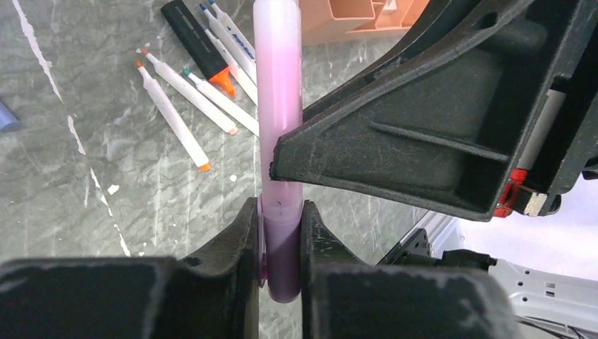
Input: Work out how far the spot at pixel (74, 34) is from the camera's viewpoint. Report lengths in inches. Number only.
Output: 9.2
Input: Which of the spot at pixel (258, 55) and the spot at pixel (522, 237) is at the front, depth-wise?
Output: spot at pixel (258, 55)
Input: Identify the one closer to the camera: the spot at pixel (316, 195) or the spot at pixel (253, 121).
Output: spot at pixel (253, 121)
Input: Of the spot at pixel (29, 81) and the spot at pixel (445, 241), which one is farther from the camera?
Output: spot at pixel (445, 241)
Input: Give the 3D distance separating the spot at pixel (253, 121) and the spot at pixel (445, 241). Report lengths in inches. Number only.
Output: 21.2
Input: If you stretched a string from the spot at pixel (522, 237) straight to the spot at pixel (258, 55), how long would it be? Report lengths in inches. Number only.
Output: 30.2
